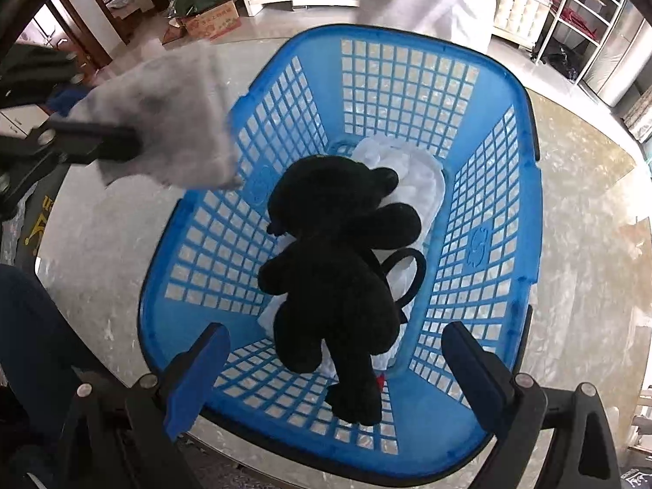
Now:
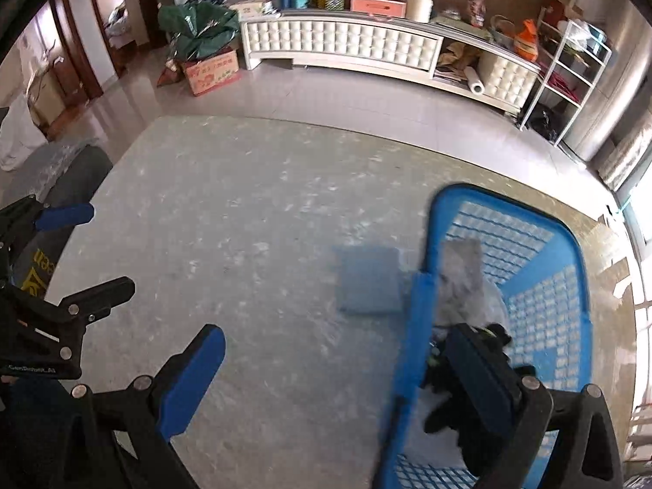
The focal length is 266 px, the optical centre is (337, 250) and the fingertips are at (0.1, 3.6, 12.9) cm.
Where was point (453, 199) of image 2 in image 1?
[327, 38]
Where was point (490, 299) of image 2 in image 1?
[421, 169]
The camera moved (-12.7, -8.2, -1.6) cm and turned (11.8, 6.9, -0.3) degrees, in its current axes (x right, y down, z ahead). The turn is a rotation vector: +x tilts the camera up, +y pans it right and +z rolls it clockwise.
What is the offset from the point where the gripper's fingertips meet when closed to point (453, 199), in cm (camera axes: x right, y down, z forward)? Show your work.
Match in image 1: (327, 38)
Lens distortion: too large to triangulate
Depth by eye ~ 20.2 cm
Right of the camera ~ 9.7 cm
Down from the camera ~ -4.2 cm
From the fingertips = (right, down, depth) - fingertips = (9.7, -4.2, 20.2) - (0.1, 3.6, 12.9) = (9.6, -7.8, 7.3) cm
Would the fingertips close on that exact spot? no
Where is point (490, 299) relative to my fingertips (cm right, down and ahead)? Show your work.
Match in image 1: (421, 169)
Lens distortion: too large to triangulate
Depth by eye ~ 24.1 cm
Right of the camera ~ 16.0 cm
Down from the camera ~ 5.2 cm
From the fingertips = (right, down, depth) - fingertips = (16.0, 5.2, 24.1) - (0.1, 3.6, 12.9) = (15.9, 1.6, 11.2) cm
Would the fingertips close on that exact spot? no
